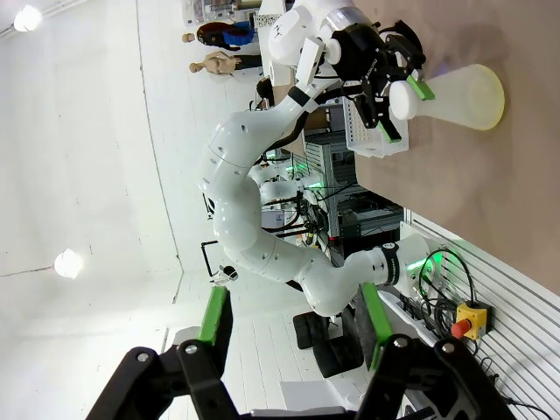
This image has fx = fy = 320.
Operator: For the surface at (479, 207) and the surface at (387, 182), which is farther from the camera?
Robot: surface at (387, 182)
Operator: Need depth of the surface at (27, 290) from the camera. (in m)
Robot: 4.04
Operator: The surface at (466, 157) or the surface at (186, 154), farther from camera?
Robot: surface at (186, 154)
